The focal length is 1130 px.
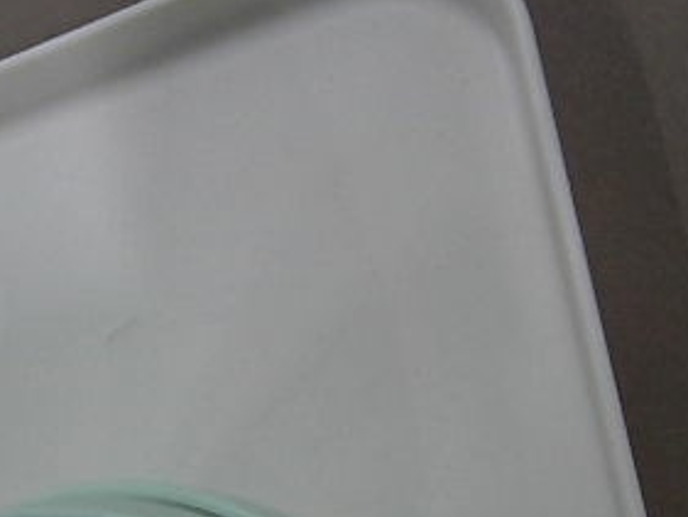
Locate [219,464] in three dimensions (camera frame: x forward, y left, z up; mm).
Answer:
(244, 27, -45)

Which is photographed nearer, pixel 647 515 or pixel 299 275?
pixel 647 515

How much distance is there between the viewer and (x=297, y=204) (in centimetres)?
24.1

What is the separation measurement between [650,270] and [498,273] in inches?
1.10

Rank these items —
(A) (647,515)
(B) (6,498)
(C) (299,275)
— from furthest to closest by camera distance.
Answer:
(B) (6,498) > (C) (299,275) > (A) (647,515)

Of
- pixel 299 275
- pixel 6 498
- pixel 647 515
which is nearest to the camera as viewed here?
pixel 647 515

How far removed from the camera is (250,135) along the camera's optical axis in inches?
9.67

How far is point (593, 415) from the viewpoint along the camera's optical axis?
21.7 cm

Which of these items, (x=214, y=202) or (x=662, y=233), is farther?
(x=214, y=202)

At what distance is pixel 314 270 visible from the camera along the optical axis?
0.239m

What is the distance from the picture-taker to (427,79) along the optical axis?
23.2 cm

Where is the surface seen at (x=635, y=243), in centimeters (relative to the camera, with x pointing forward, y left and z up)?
(21.7, -5.4, 0.2)

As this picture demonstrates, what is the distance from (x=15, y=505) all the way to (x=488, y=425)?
0.116 m

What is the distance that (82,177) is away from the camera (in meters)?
0.260

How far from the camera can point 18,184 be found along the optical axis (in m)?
0.266

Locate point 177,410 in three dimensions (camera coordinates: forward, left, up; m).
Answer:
(0.249, 0.037, -0.034)

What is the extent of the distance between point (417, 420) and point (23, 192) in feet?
0.359

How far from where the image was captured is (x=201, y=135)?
0.819ft

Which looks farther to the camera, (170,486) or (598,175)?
(170,486)

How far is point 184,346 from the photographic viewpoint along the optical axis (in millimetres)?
249

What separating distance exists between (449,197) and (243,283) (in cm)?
4.8

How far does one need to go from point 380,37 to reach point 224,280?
0.198 feet

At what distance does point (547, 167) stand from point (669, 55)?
29 millimetres
